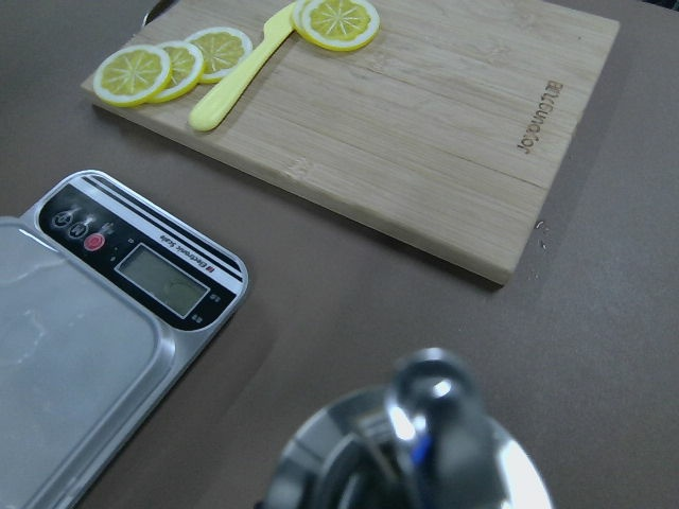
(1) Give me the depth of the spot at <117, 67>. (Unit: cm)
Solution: about 35.4 cm
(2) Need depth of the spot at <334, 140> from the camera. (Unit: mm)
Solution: about 320 mm
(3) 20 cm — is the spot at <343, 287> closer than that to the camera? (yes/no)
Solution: no
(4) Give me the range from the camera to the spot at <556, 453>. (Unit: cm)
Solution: about 23.7 cm
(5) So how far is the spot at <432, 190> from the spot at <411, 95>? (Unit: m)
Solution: about 0.080 m
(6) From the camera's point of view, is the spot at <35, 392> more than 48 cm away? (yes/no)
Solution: no
